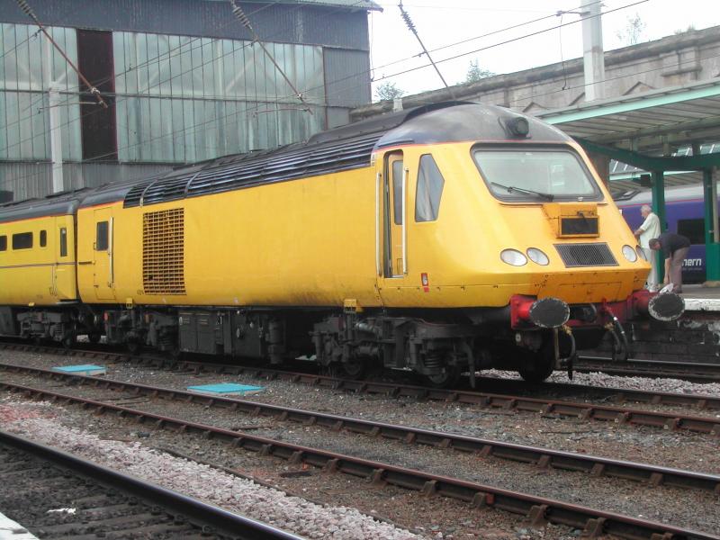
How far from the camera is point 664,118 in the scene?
57.3 ft

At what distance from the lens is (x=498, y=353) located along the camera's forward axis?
10.9 m

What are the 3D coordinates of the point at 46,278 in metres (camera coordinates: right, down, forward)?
(-6.28, 0.17, 18.56)

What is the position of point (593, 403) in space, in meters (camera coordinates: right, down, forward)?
(2.53, 1.45, 10.06)

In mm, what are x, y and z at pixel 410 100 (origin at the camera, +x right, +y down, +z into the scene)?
(2159, -7202, 39375)

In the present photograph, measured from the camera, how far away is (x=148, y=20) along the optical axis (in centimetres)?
3975

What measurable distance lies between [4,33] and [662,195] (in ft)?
91.8

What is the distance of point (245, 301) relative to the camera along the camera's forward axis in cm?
1306

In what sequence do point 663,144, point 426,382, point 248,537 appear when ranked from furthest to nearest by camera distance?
point 663,144
point 426,382
point 248,537

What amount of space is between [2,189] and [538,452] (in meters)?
35.4

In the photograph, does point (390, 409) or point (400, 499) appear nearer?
point (400, 499)

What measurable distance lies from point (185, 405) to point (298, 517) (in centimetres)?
561

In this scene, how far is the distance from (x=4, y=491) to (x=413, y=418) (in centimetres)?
425

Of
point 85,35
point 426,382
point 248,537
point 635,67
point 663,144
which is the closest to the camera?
point 248,537

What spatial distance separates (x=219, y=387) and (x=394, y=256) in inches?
143

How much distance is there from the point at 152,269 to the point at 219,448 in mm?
7002

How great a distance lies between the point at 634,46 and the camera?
32.4 meters

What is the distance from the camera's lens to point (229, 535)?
5.61m

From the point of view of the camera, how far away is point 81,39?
1518 inches

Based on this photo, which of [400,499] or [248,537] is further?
[400,499]

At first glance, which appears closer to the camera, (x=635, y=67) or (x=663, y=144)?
(x=663, y=144)

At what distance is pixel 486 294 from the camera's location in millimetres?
9484

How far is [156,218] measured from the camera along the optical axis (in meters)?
15.0
